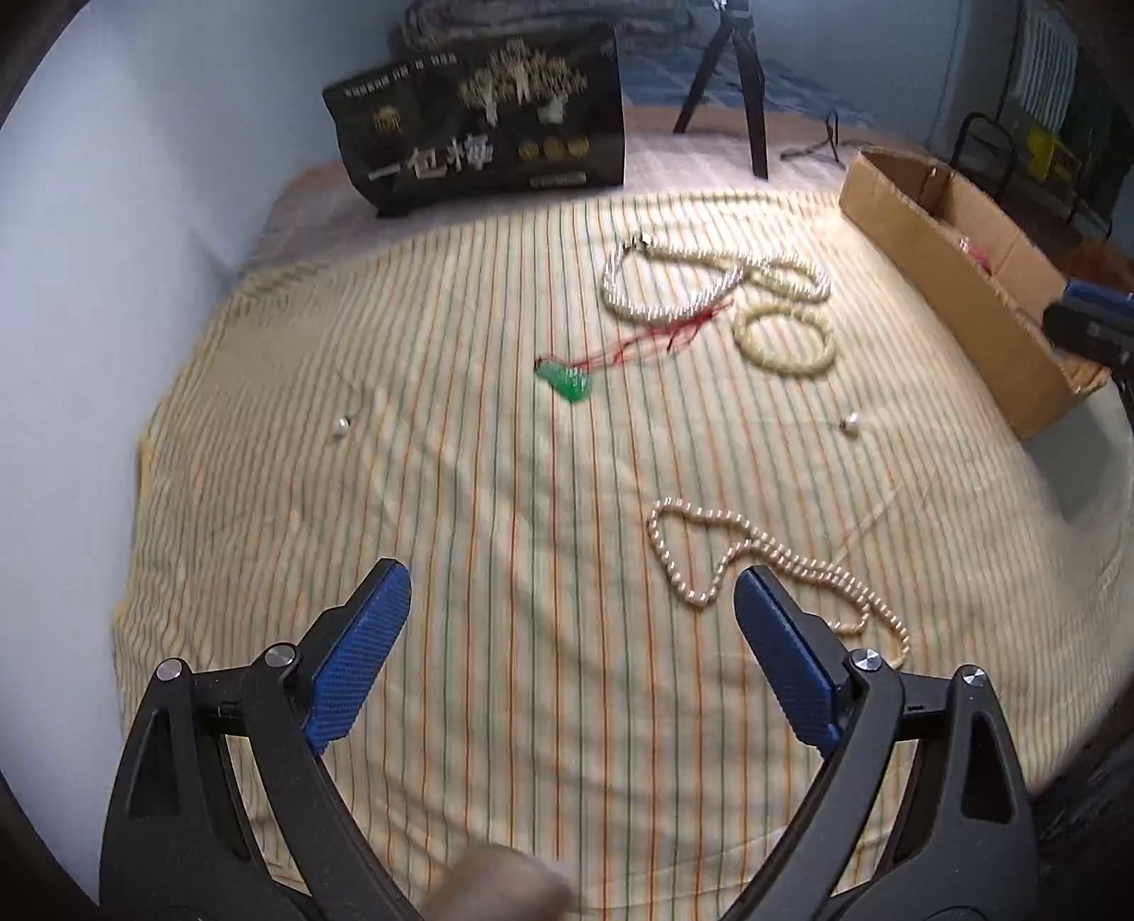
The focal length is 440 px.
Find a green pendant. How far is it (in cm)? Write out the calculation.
Pixel: (568, 382)
Endpoints: (536, 374), (589, 390)
Size in the image = √((589 − 536)² + (390 − 374)²) = 55 px
True size ≈ 2.9 cm
Depth = focal length × true size / size in the image = 440 × 2.9 / 55 = 23.2 cm
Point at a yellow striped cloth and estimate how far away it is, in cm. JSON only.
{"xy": [553, 708], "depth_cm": 14.9}
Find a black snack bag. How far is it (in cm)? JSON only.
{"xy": [505, 113], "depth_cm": 26.5}
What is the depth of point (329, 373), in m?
0.239
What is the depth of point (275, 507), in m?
0.200
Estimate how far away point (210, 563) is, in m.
0.186
